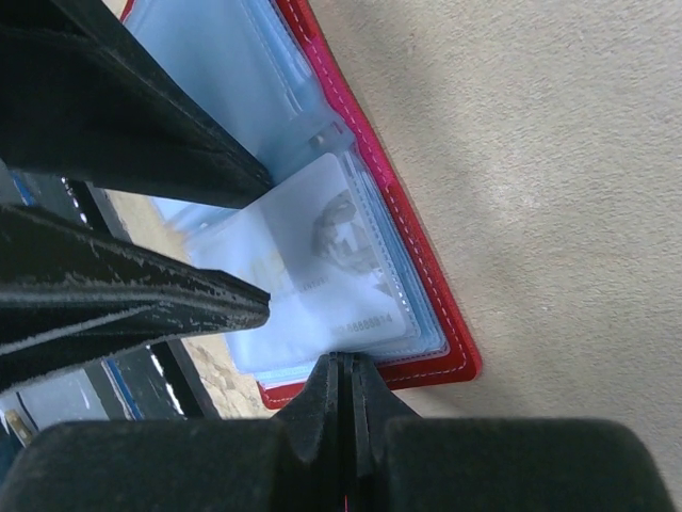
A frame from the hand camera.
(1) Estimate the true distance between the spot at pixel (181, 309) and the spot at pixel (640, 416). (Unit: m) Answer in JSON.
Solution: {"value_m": 0.112}
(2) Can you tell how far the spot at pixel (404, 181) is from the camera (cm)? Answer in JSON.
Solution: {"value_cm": 12.5}
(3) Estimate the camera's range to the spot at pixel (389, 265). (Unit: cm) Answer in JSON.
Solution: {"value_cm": 12.7}
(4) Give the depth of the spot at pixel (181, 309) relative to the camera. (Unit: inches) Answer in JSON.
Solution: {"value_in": 4.6}
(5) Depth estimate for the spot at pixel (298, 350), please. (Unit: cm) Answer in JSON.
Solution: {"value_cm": 15.9}
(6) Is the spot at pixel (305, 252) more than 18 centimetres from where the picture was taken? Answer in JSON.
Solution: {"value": false}
